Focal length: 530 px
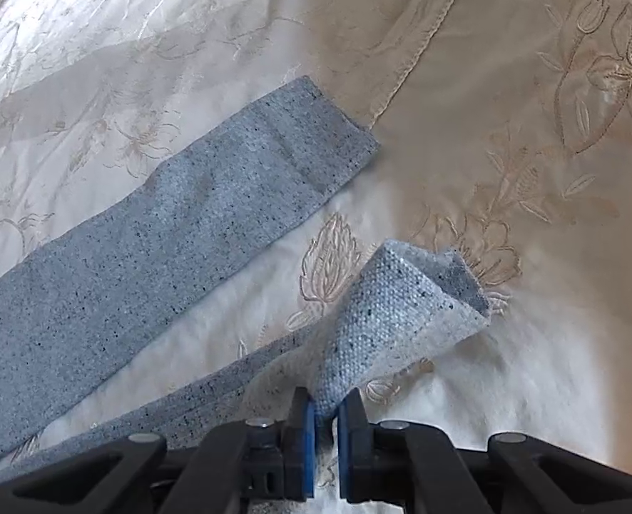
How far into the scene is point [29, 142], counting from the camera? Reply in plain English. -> In this image, the depth of point [29, 142] is roughly 20.4 inches.
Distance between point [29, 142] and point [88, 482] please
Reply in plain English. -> The distance of point [29, 142] from point [88, 482] is about 21.7 inches.
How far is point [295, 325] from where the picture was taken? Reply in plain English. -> Point [295, 325] has a depth from the camera of 11.0 inches.
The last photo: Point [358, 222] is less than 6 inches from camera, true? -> no
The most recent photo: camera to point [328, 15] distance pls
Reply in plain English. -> The distance from the camera to point [328, 15] is 16.5 inches.
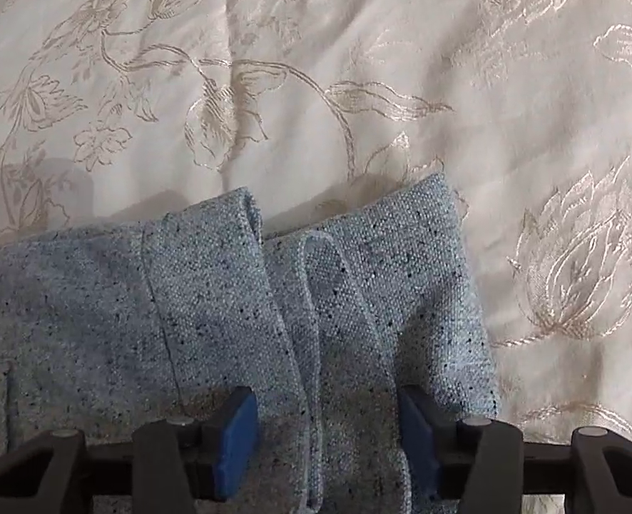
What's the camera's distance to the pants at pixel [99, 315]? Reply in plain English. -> The pants at pixel [99, 315] have a depth from the camera of 5.9 inches.
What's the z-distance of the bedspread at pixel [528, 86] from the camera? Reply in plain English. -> From the look of it, the bedspread at pixel [528, 86] is 7.4 inches from the camera.
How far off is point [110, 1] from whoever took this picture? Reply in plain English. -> From the viewpoint of this photo, point [110, 1] is 11.9 inches away.
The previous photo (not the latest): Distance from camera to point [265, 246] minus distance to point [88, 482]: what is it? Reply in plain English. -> Relative to the camera, point [265, 246] is deeper than point [88, 482] by 9.5 inches.
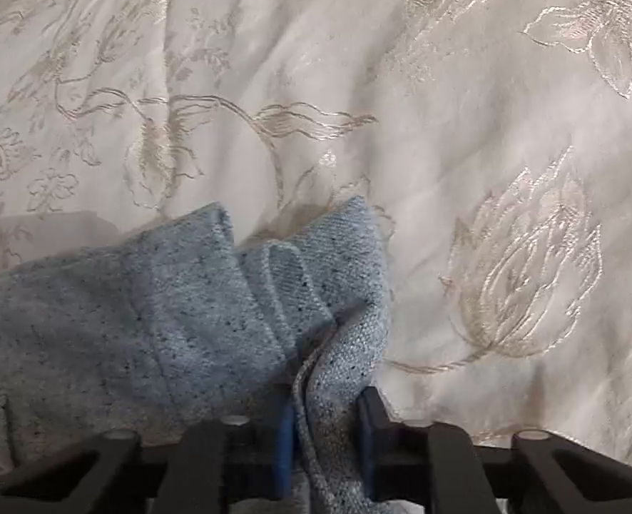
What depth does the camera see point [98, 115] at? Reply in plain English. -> The range from the camera to point [98, 115] is 10.1 inches.
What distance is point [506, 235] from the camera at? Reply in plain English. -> Looking through the camera, point [506, 235] is about 6.2 inches away.
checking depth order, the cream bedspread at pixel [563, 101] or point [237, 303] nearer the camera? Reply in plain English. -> Between point [237, 303] and the cream bedspread at pixel [563, 101], the nearer to the camera turns out to be point [237, 303].
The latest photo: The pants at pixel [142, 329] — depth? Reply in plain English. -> The pants at pixel [142, 329] sit 5.7 inches from the camera.
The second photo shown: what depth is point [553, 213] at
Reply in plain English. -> Point [553, 213] appears at a camera distance of 6.7 inches.
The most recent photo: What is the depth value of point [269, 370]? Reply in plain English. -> The distance from the camera to point [269, 370] comes out to 5.4 inches.
